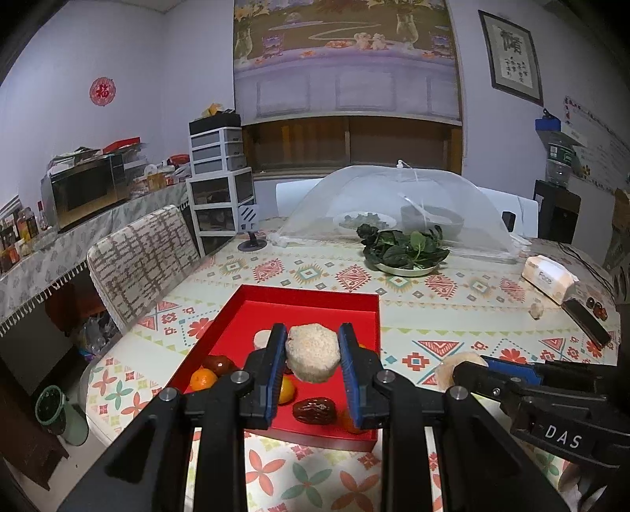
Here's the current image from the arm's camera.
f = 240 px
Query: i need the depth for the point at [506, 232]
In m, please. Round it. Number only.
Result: 0.49
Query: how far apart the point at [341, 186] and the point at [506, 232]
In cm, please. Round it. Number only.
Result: 49
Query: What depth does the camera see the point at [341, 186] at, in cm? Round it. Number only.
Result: 66
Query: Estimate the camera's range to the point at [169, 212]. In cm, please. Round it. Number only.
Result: 69
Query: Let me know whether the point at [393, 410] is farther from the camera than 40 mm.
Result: Yes
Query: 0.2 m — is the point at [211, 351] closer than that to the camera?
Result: No
